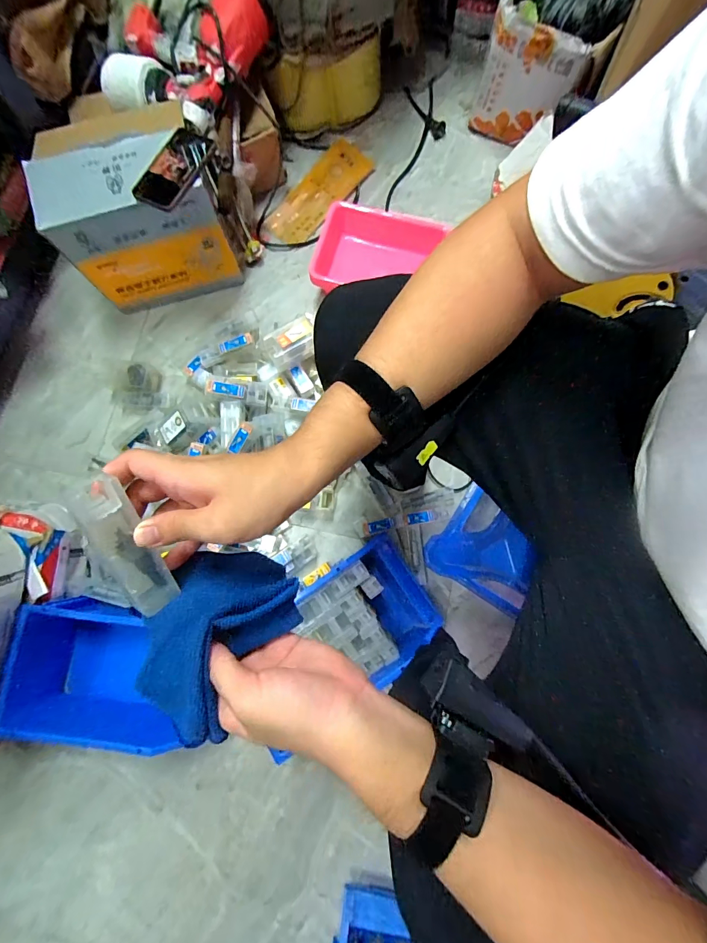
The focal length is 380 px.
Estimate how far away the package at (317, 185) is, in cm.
94.6
